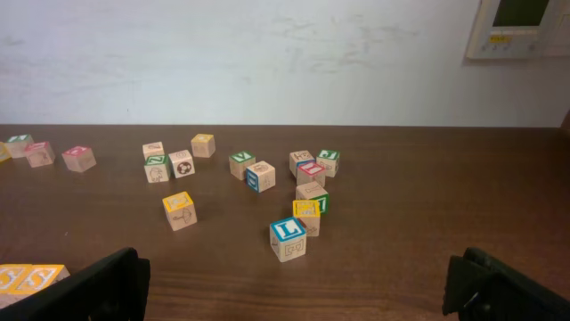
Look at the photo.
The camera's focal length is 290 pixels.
[INFO] required lateral move for the yellow block near (x=179, y=201): left
[INFO] the yellow block near (x=179, y=201) distance along gripper axis: 8.8 inches
